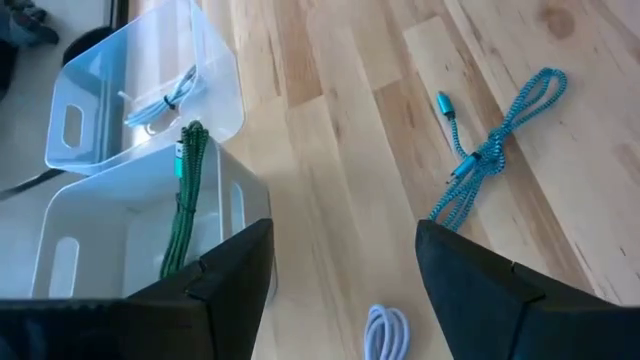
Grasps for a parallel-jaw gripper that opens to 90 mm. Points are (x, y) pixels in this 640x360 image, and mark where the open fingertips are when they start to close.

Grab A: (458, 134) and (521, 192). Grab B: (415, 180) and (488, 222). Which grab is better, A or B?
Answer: A

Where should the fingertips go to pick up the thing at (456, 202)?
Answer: [[475, 131], [526, 159]]

